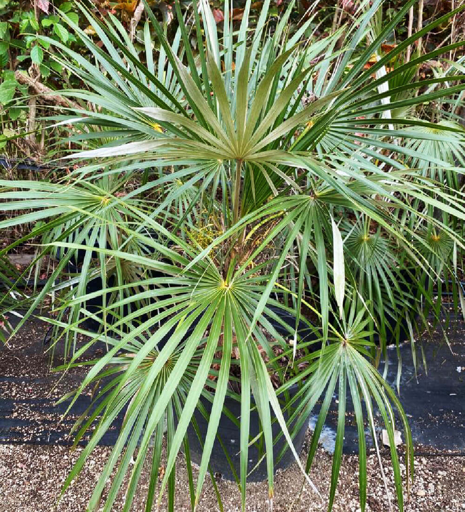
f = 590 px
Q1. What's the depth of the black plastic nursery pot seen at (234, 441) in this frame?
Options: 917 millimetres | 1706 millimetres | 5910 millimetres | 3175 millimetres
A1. 1706 millimetres

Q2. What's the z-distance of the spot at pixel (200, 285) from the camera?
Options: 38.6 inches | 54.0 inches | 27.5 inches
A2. 54.0 inches

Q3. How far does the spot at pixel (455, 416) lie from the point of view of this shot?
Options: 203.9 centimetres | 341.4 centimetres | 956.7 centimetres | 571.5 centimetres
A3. 203.9 centimetres

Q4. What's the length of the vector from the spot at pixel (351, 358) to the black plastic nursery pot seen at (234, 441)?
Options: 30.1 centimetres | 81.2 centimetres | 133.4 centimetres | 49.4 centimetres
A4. 49.4 centimetres

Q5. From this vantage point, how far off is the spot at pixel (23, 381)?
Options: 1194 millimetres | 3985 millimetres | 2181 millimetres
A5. 2181 millimetres

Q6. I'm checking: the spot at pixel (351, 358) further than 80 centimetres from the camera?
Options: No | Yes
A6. Yes

